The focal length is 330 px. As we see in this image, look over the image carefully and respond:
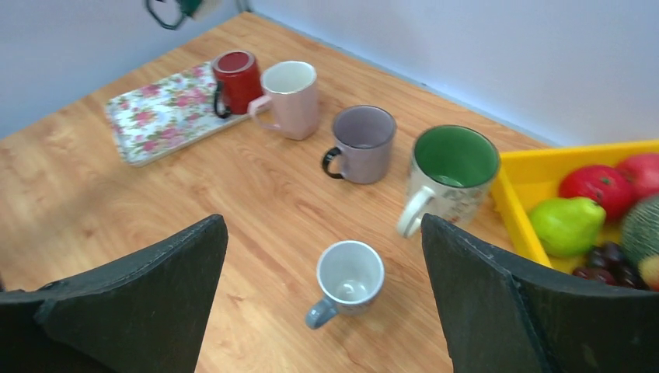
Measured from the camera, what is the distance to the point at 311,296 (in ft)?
1.37

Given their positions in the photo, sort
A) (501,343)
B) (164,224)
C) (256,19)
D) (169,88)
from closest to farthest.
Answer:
(501,343) < (164,224) < (169,88) < (256,19)

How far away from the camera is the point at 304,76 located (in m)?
0.53

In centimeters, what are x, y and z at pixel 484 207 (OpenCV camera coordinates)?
(22.8, 3.2, 47.9)

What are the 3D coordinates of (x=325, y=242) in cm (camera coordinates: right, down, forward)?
(-0.1, 8.0, 46.4)

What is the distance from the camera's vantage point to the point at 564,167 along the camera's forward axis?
46.6 centimetres

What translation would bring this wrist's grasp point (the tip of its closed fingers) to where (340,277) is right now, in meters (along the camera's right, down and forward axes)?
(0.023, 0.092, 0.246)

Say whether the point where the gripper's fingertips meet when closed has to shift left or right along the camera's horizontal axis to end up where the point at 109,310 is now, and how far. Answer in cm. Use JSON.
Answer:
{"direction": "left", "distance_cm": 4.0}

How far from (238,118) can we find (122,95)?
0.941 ft

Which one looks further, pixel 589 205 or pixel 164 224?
pixel 164 224

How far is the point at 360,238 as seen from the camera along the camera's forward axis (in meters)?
0.46

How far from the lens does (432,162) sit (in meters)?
0.46

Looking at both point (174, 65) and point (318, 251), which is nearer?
point (318, 251)

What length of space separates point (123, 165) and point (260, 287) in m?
0.35

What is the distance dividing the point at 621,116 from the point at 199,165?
2.132 ft

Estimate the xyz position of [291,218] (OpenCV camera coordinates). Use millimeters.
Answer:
(-50, 50, 489)

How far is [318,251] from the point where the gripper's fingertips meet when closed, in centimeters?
31.5

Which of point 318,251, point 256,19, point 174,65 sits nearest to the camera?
point 318,251

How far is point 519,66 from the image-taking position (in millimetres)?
528

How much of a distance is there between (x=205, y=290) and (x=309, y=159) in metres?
0.44

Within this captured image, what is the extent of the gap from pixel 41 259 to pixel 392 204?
0.51m

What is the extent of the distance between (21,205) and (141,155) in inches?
7.76

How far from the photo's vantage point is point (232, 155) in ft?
1.88

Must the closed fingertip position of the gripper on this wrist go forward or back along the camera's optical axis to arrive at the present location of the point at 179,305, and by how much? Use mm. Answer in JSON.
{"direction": "back", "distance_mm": 47}

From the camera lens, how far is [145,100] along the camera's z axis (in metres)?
0.68

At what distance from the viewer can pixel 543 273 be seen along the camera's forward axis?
82 millimetres

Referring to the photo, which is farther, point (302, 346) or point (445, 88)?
point (445, 88)
